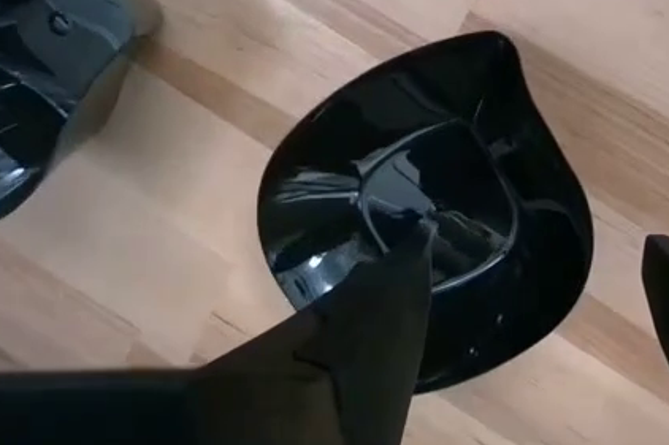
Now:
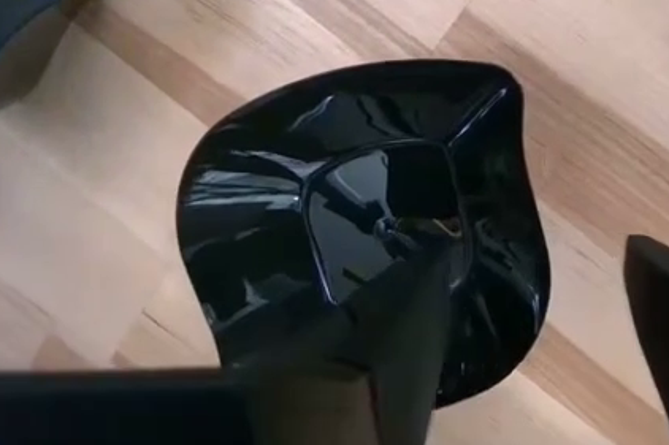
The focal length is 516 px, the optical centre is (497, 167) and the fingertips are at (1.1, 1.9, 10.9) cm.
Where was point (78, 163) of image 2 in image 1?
[149, 187]
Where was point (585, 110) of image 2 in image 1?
[584, 85]
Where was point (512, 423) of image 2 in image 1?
[551, 379]
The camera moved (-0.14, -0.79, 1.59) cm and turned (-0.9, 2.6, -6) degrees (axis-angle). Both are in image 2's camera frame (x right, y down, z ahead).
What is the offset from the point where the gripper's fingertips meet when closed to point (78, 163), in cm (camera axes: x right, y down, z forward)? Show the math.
Same point in image 1: (149, 187)
Lens distortion: small
Without the rotation = (149, 187) rotated by (0.9, -2.6, 6) degrees = (114, 140)
Shift in x = 114 - 78 = 36 px
Pixels from centre = 114 - 497 = -383 px
Depth = (focal length * move right - pixels from centre * move ahead) / shift = (516 * (-0.14) - (-383) * 1.59) / 36 = (-72.24 - (-608.97)) / 36 = 536.73 / 36 = 14.9 cm
Right of the camera: about -12.3 cm
Down from the camera: about -0.1 cm
From the fingertips = (right, down, depth) - fingertips = (-12.3, -0.1, 14.9) - (1.1, 1.9, 10.9) = (-13.4, -2.0, 4.0) cm
Would the fingertips close on that exact spot? no
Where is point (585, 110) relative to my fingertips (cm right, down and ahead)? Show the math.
Same point in image 1: (584, 85)
Lens distortion: small
Without the rotation = (584, 85) rotated by (0.9, -2.6, 6) degrees = (569, 86)
Shift in y = 86 - 110 = -24 px
Pixels from centre = 86 - 167 = -81 px
Depth = (focal length * move down - pixels from centre * move ahead) / shift = (516 * (-0.79) - (-81) * 1.59) / (-24) = (-407.64 - (-128.79)) / (-24) = -278.85 / (-24) = 11.6 cm
Right of the camera = (x - centre x) * depth / focal length = (585 - 497) * 11.6 / 516 = 2.0 cm
Down from the camera = (y - centre y) * depth / focal length = (110 - 167) * 11.6 / 516 = -1.3 cm
From the fingertips = (right, down, depth) - fingertips = (2.0, -1.3, 11.6) - (1.1, 1.9, 10.9) = (0.9, -3.2, 0.7) cm
Would the fingertips close on that exact spot? no
